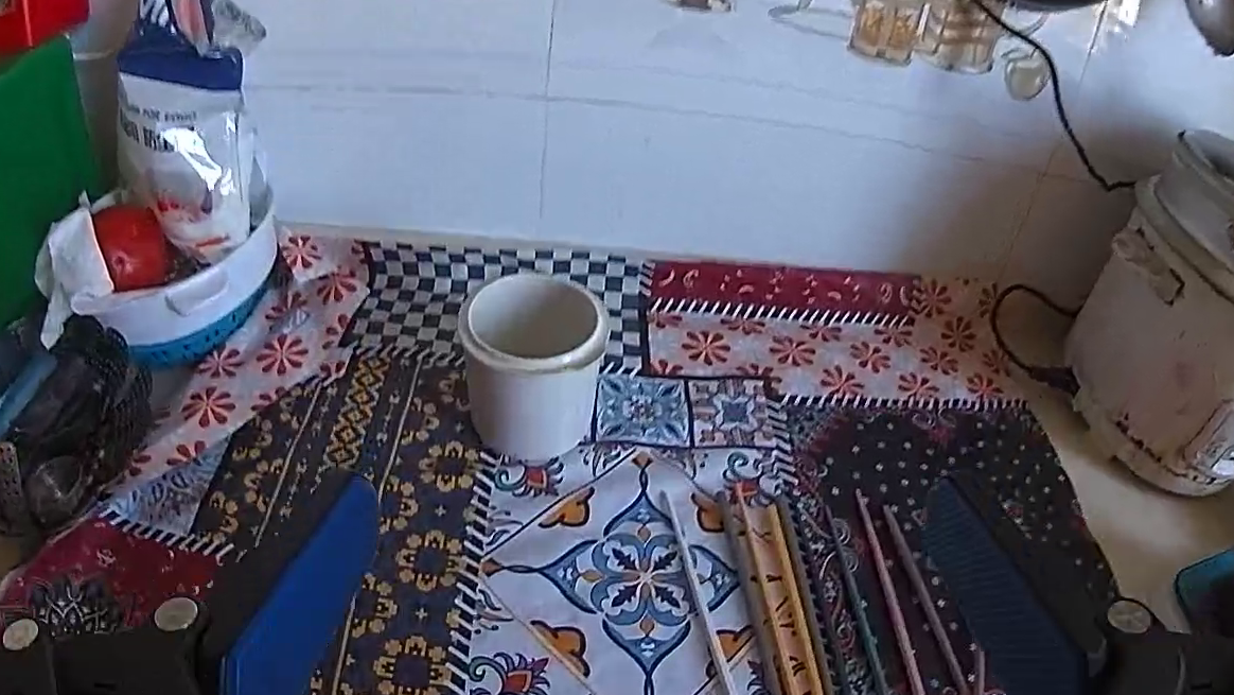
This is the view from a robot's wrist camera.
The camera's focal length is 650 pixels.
4 cm: is the cup seen at (534,365) wider than that?
Yes
How long would the cup seen at (534,365) be if I held it up to a ruler, in cm?
close to 12 cm
I want to know how far the cup seen at (534,365) is from the camera. In cm, please.
I'd say 36 cm.
